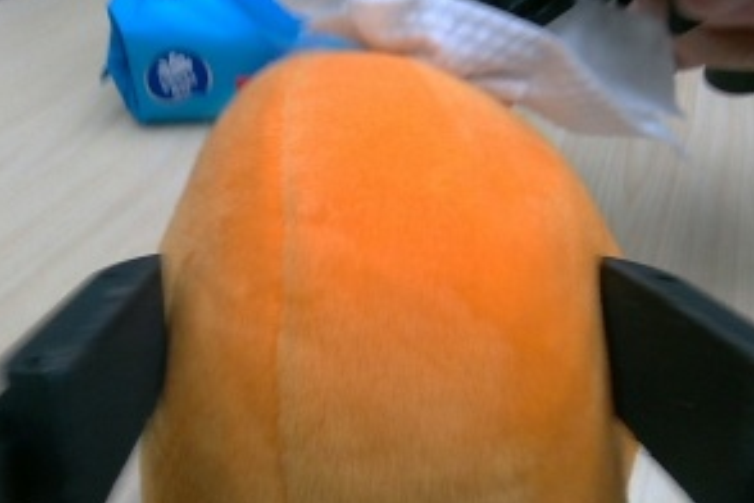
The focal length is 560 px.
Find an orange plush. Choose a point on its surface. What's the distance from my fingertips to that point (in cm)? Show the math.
Where the fingertips would meet: pixel (375, 286), depth ≈ 11.4 cm
Orange plush: pixel (383, 422), depth ≈ 7.3 cm
Ahead = object depth - fingertip depth = 7.3 - 11.4 = -4.1 cm
Right of the fingertips ≈ -0.2 cm
Down from the fingertips ≈ 1.5 cm
Total distance = √(ahead² + right² + down²) = √((-4.1)² + (-0.2)² + 1.5²) = 4.4 cm
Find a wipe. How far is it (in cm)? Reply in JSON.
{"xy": [583, 70], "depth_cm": 12.4}
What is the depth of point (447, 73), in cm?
11.8
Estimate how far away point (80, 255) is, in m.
0.249
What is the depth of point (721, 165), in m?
0.285
